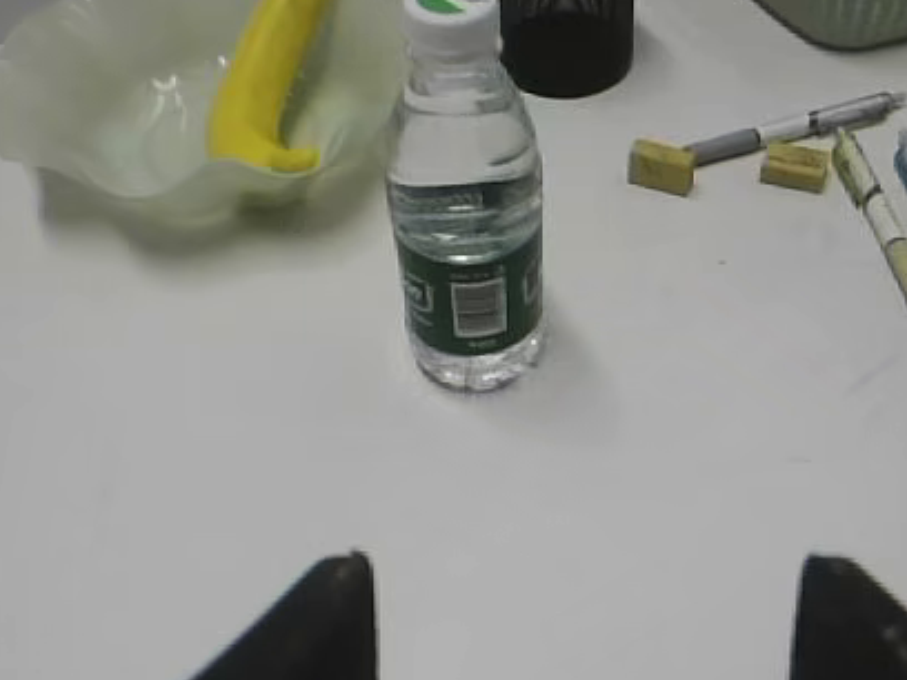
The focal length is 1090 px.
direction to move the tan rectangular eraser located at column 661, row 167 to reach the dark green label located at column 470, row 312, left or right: left
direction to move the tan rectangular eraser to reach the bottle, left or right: left
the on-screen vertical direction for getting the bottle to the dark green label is down
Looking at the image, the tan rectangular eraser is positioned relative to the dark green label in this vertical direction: up.
